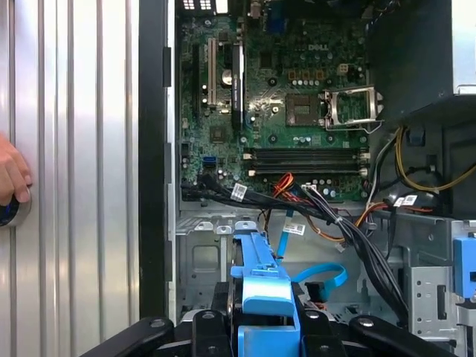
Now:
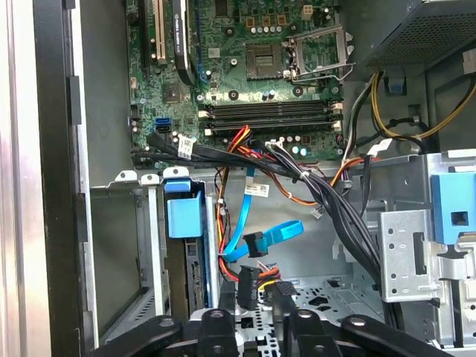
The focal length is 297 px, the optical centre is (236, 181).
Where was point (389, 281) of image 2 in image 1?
[415, 324]
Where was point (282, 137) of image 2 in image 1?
[315, 180]
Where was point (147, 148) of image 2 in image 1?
[195, 183]
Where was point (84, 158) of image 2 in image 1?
[172, 211]
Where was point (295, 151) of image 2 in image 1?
[326, 192]
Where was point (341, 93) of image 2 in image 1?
[368, 141]
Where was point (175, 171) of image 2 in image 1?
[245, 224]
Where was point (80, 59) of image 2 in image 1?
[172, 128]
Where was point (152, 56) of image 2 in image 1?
[203, 100]
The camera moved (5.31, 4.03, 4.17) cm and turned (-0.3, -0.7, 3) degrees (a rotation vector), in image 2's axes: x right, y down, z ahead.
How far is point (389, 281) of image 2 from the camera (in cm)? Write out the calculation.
Match in image 1: (415, 324)
Lens distortion: small
With the camera's turn undone = (415, 324) rotated by (0.3, 0.7, -3) degrees = (427, 313)
Disparity in x = 427 - 389 = 38 px
Pixels from centre = 427 - 236 = 191 px
Depth = (focal length * move right - pixels from centre * move ahead) / disparity = (297 * 5.31 - 191 * 4.17) / 38 = (1577.07 - 796.47) / 38 = 780.6 / 38 = 20.5 cm
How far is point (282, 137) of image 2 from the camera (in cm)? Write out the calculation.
Match in image 1: (315, 180)
Lens distortion: small
With the camera's turn undone = (315, 180) rotated by (0.3, 0.7, -3) degrees = (319, 174)
Disparity in x = 319 - 282 = 37 px
Pixels from centre = 319 - 236 = 83 px
Depth = (focal length * move right - pixels from centre * move ahead) / disparity = (297 * 5.31 - 83 * 4.17) / 37 = (1577.07 - 346.11) / 37 = 1230.96 / 37 = 33.3 cm
